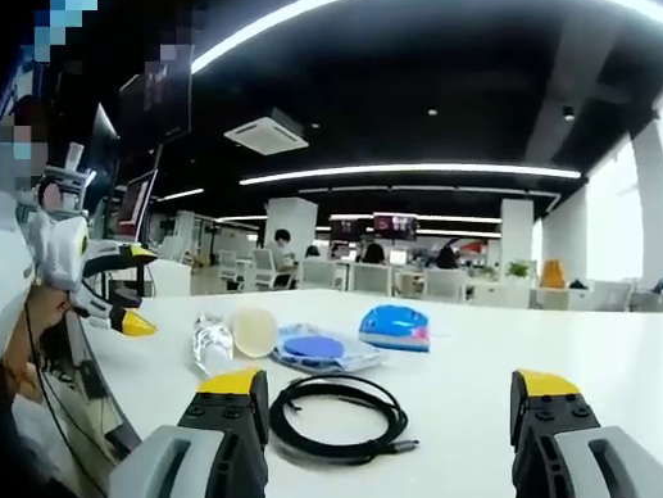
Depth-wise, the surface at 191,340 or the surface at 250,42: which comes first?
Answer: The surface at 191,340.
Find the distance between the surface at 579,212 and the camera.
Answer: Approx. 2.92 m.
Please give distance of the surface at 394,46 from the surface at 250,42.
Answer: Approx. 1.42 m.
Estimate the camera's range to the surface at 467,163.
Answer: Approx. 3.76 m.
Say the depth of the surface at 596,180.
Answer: Approx. 2.41 m.
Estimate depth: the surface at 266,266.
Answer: Approx. 3.64 m.
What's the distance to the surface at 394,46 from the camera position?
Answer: Approx. 1.98 m.
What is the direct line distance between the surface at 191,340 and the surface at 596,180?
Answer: Approx. 4.62 m.
